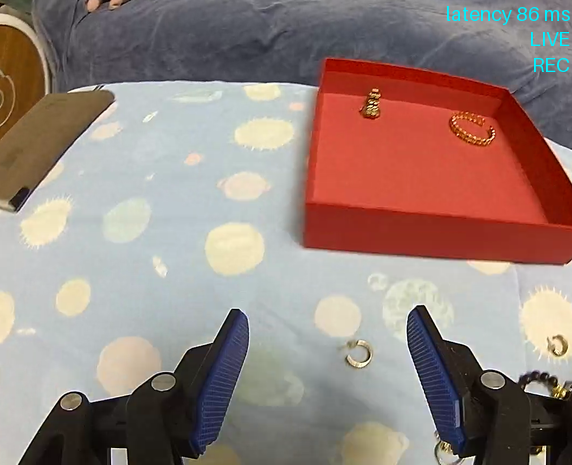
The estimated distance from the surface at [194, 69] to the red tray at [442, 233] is 32.0 inches.
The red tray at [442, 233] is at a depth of 8.3 inches.
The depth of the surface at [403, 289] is 8.7 inches.
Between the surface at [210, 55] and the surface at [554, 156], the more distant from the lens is the surface at [210, 55].
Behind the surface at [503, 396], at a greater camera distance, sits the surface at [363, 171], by 9.3 inches.
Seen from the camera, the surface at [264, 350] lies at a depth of 7.8 inches.
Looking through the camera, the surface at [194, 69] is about 31.5 inches away.
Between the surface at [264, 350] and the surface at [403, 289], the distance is 4.0 inches.
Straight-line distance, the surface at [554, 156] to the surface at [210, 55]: 31.5 inches.
